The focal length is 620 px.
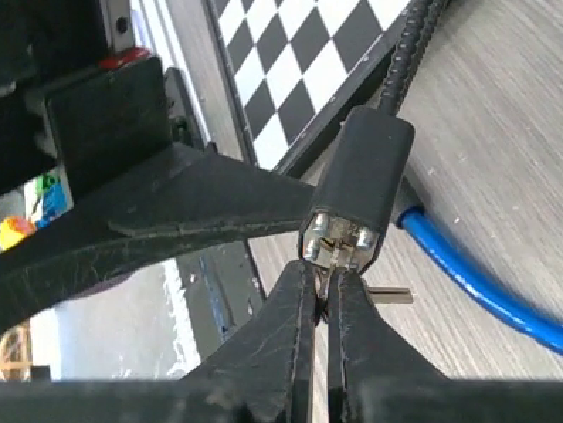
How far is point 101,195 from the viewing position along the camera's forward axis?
21.9 centimetres

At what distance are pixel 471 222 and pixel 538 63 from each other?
0.280 ft

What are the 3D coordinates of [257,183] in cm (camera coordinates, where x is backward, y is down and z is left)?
(-22.2, -1.0, 0.8)

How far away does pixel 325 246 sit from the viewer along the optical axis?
14.1 cm

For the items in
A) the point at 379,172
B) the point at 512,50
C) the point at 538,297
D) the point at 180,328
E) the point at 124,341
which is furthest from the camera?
the point at 124,341

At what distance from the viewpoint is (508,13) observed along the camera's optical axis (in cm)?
30.5

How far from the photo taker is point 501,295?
28.1cm

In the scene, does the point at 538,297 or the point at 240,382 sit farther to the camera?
the point at 538,297

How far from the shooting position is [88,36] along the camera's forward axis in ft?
0.71

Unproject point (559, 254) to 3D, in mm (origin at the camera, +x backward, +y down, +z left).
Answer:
(-266, 20, -126)

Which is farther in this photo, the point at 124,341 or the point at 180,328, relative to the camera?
the point at 124,341

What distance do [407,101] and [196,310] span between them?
28.3cm

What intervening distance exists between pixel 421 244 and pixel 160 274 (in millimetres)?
356

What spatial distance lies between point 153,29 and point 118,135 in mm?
548

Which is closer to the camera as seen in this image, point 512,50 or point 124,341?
point 512,50

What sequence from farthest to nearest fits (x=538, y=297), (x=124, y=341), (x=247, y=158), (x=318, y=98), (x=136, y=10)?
1. (x=136, y=10)
2. (x=124, y=341)
3. (x=247, y=158)
4. (x=318, y=98)
5. (x=538, y=297)

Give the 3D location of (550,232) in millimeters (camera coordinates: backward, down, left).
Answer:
(-271, 9, -124)

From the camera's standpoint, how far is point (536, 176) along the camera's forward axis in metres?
0.28

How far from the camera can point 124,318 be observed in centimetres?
68.4

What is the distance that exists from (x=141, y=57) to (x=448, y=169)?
0.18m

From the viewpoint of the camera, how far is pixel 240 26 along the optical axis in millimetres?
505

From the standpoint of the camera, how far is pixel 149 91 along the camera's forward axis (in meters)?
0.23

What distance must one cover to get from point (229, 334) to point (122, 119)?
0.30 meters
